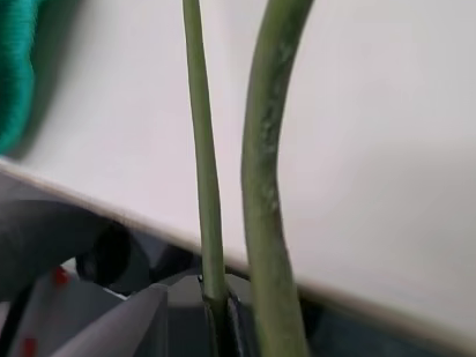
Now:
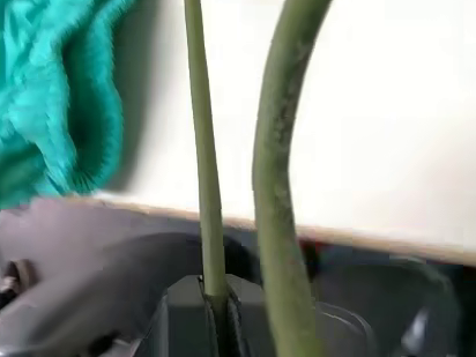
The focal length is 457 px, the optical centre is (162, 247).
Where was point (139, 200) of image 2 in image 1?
[33, 172]
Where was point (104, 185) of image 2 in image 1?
[2, 151]
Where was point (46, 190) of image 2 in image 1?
out of view
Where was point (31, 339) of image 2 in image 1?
out of view
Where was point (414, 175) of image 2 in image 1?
hidden
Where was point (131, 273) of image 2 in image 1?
[7, 235]
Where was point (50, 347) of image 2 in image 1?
out of view
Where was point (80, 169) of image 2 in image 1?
out of view
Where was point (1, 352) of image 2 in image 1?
out of view
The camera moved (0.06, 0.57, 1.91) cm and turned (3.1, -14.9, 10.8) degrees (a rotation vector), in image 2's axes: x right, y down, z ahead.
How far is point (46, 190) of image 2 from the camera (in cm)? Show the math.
Match in image 1: out of view, so can't triangulate
Depth by eye ≈ 21.3 cm
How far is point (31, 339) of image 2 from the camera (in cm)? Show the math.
Match in image 1: out of view, so can't triangulate
Depth by eye ≈ 37.8 cm
